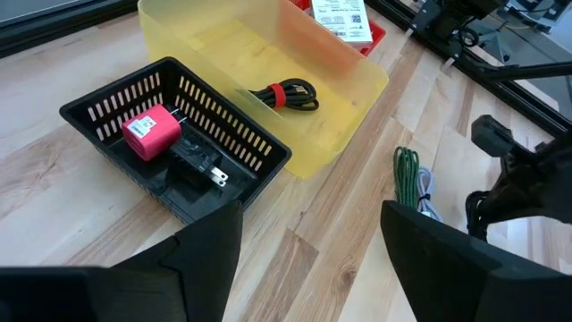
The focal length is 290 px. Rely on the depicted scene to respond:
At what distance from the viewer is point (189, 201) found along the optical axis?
268mm

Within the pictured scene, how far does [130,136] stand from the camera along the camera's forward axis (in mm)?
254

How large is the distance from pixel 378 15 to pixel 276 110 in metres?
0.420

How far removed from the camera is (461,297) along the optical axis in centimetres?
6.5

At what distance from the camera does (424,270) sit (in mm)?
79

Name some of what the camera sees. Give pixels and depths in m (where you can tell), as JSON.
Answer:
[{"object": "slatted black basket", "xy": [259, 148], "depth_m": 0.285}, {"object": "coiled green cable", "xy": [407, 172]}, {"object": "translucent yellow bin", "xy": [357, 85], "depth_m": 0.406}]

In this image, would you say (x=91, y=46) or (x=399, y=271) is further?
(x=91, y=46)

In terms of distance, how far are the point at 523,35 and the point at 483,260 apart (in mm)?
4626

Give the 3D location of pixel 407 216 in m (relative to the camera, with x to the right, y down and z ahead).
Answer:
(0.037, 0.016, 0.088)

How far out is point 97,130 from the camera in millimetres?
249

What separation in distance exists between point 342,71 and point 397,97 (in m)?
0.132

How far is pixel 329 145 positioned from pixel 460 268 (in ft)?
1.006

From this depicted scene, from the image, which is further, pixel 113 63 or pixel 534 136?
pixel 534 136

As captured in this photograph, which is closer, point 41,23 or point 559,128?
point 41,23

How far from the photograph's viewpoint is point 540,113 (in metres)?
0.622

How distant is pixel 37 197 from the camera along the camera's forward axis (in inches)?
8.94

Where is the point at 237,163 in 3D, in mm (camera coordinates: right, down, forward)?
(-53, 0, 307)

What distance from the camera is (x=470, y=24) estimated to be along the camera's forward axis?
61.2cm
